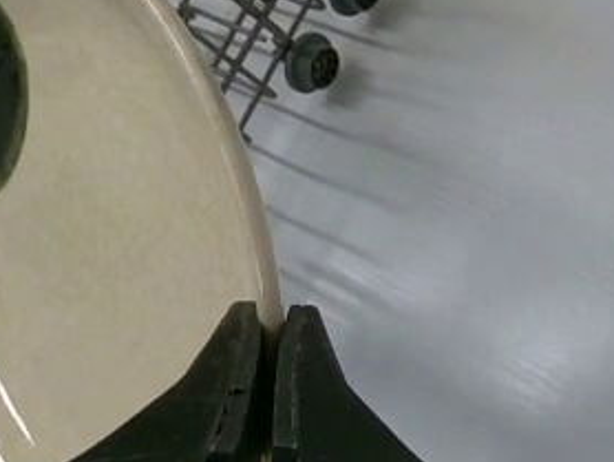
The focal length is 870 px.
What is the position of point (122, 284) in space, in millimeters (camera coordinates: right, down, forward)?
(-41, 12, 194)

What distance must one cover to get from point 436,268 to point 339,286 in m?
0.058

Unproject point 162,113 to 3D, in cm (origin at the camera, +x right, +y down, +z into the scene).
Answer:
(-2.9, -2.3, 17.1)

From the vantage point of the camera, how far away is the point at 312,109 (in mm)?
531

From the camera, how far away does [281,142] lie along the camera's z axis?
0.535 metres

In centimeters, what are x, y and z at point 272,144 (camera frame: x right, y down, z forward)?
(-2.1, -5.4, 53.8)

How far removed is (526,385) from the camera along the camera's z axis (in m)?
0.415

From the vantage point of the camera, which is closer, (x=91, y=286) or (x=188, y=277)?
(x=188, y=277)

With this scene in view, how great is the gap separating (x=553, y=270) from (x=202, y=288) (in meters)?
0.289

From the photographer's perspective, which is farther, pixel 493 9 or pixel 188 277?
pixel 493 9

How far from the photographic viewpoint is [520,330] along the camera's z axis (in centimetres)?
42.5

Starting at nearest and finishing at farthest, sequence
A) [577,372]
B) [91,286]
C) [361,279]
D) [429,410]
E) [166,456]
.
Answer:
[166,456]
[91,286]
[577,372]
[429,410]
[361,279]

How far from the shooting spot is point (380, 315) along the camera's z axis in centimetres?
46.6

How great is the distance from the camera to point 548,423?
0.405 m

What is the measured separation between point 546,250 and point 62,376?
282mm

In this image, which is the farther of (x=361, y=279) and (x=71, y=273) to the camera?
(x=361, y=279)

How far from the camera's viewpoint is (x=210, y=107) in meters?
0.143

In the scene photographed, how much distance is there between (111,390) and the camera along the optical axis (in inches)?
7.90

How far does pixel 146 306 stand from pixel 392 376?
0.281 meters

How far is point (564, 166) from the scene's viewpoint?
0.438m

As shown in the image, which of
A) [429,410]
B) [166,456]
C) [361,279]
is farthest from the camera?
[361,279]

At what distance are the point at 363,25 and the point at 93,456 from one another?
47.5 centimetres

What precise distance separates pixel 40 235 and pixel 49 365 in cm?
3.3
